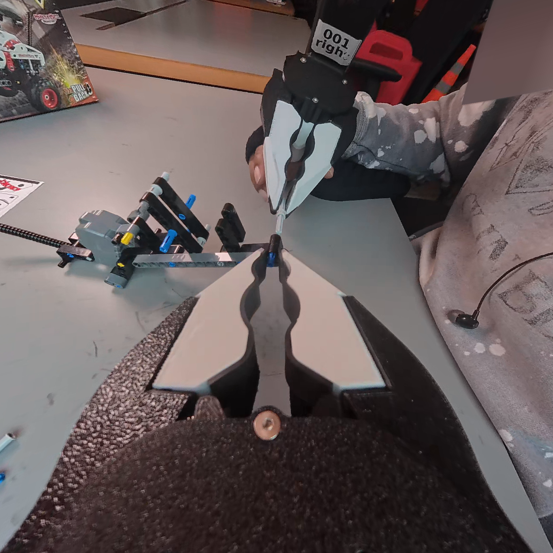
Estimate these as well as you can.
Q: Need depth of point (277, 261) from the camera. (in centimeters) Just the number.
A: 15.1
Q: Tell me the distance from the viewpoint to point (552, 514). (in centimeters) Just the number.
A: 15.9
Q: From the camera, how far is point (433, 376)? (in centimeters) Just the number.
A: 19.2
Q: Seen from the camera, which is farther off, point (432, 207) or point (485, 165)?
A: point (432, 207)
